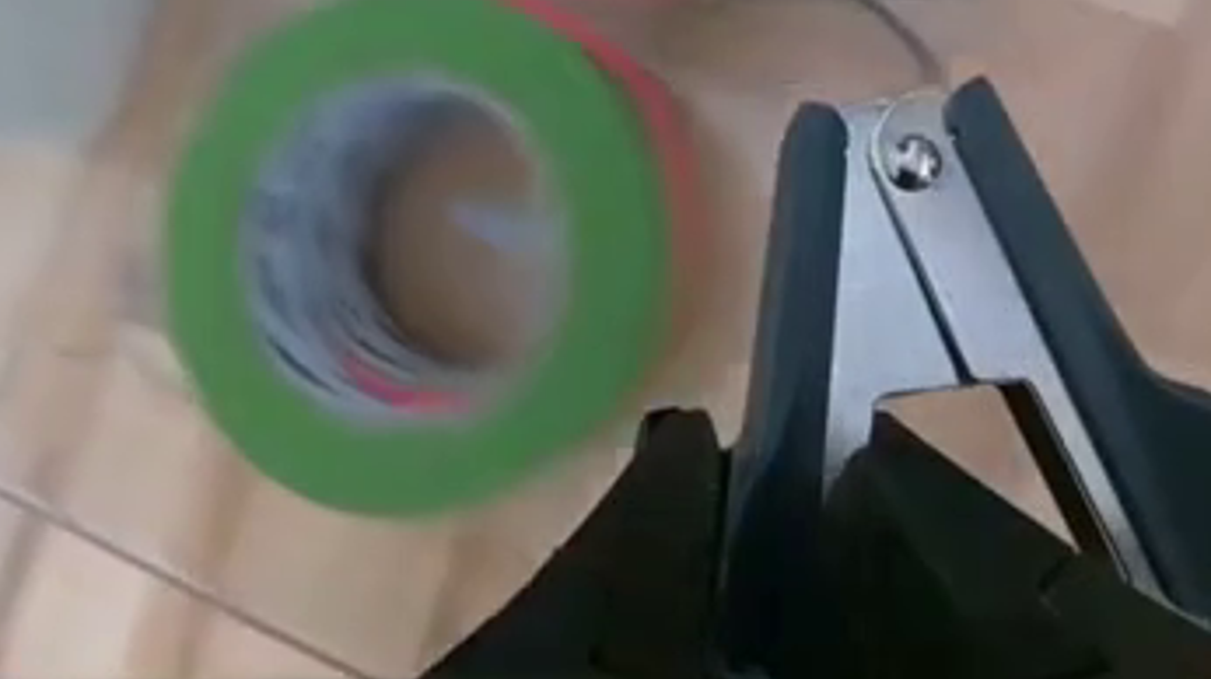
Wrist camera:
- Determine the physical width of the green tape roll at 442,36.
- It measures about 12.4 centimetres.
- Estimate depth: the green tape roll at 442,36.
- About 25.9 centimetres from the camera.
